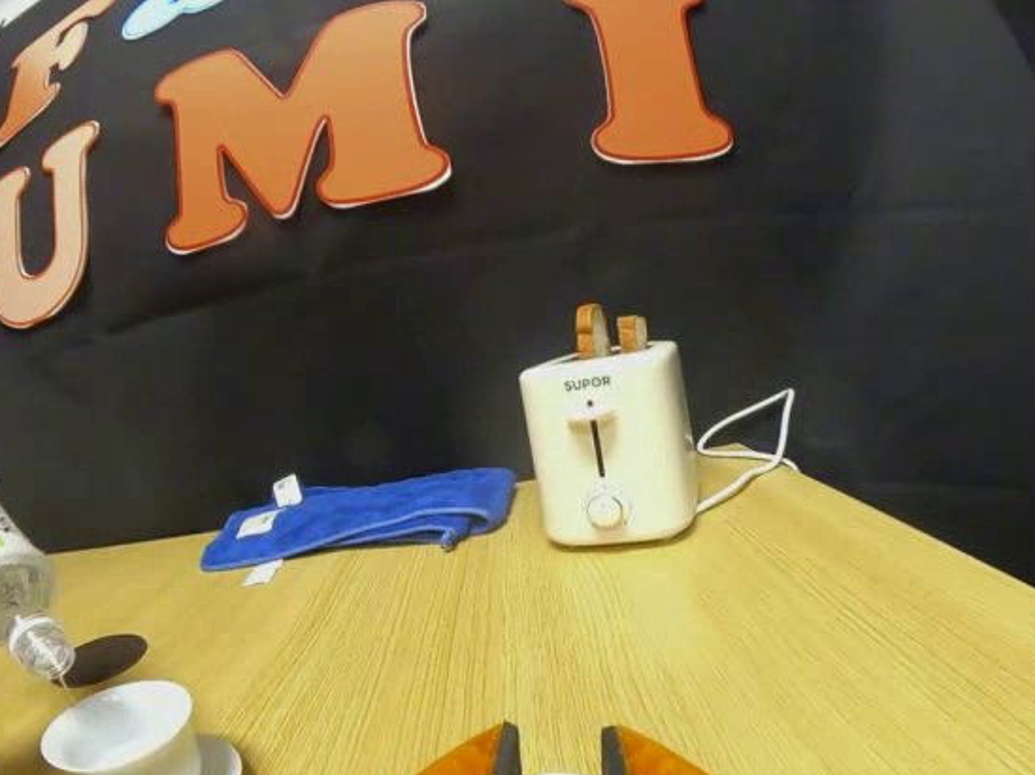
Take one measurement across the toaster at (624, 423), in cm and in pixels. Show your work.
True span ≈ 13.6 cm
Edge pixels: (529, 439), (687, 413)
Span in pixels = sqrt((687 - 529)^2 + (439 - 413)^2) = 160 px
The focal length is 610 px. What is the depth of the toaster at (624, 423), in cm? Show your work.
Distance = focal length * true span / span in pixels = 610 * 13.6 / 160 = 51.9 cm
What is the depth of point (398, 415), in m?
0.770
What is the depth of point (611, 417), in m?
0.485
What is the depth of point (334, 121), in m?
0.601
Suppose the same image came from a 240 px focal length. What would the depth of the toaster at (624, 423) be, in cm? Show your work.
Distance = focal length * true span / span in pixels = 240 * 13.6 / 160 = 20.4 cm
